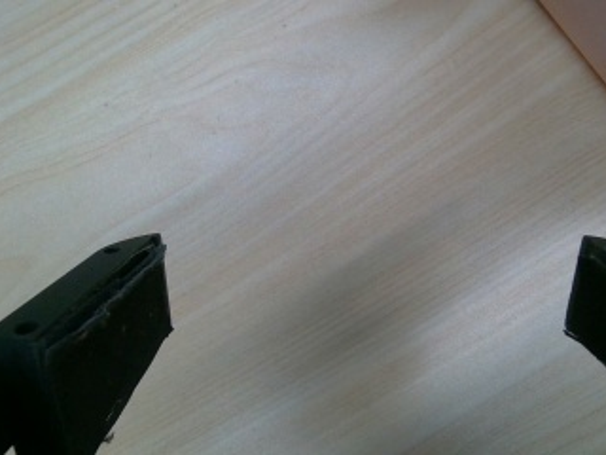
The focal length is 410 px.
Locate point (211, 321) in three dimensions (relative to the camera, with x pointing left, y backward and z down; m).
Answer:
(0.034, -0.154, 0.035)

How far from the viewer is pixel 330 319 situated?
0.489 ft

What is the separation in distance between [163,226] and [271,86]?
0.067 metres

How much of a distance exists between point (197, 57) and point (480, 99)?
10.9 cm

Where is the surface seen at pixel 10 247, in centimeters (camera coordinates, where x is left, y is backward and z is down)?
(11.2, -16.5, 0.8)

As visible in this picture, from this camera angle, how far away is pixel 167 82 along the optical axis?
0.532 feet

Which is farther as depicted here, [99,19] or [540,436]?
[99,19]

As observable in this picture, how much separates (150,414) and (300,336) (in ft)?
0.204

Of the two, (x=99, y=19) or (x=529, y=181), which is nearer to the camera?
(x=529, y=181)

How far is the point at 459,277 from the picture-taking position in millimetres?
145

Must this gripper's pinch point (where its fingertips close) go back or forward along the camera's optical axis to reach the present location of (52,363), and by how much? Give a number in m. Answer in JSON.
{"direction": "back", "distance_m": 0.056}

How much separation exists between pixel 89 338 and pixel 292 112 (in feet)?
0.371

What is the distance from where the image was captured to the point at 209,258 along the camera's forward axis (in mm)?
156

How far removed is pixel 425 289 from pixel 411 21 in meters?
0.101

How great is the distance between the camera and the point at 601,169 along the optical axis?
14.2 centimetres

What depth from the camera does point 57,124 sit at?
16.6 centimetres

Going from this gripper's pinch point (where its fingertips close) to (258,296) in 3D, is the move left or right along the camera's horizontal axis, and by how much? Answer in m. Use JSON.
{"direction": "left", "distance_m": 0.033}

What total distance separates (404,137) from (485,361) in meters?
0.086

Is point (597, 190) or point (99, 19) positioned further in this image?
point (99, 19)

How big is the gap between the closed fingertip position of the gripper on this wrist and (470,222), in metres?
0.056

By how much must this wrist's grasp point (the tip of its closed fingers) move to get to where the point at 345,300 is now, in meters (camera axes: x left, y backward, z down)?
(0.001, -0.036, 0.019)

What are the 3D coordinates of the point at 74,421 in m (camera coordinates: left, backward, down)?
(0.033, -0.062, 0.028)

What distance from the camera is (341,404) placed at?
146mm

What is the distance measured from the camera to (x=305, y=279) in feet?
0.495

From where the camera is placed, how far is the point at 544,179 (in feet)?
0.472
